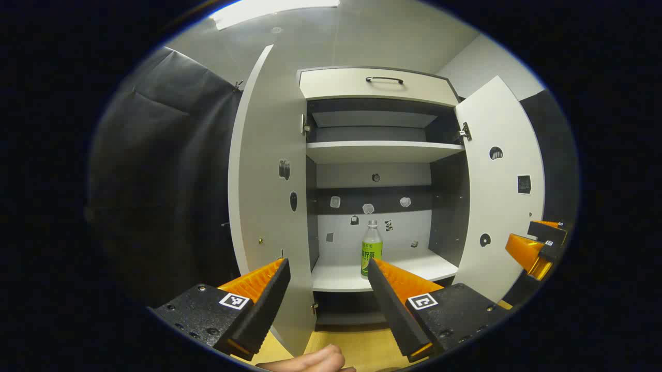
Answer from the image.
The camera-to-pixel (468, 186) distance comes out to 359mm.
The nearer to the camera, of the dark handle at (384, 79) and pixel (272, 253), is pixel (272, 253).
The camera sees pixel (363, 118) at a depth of 566mm.
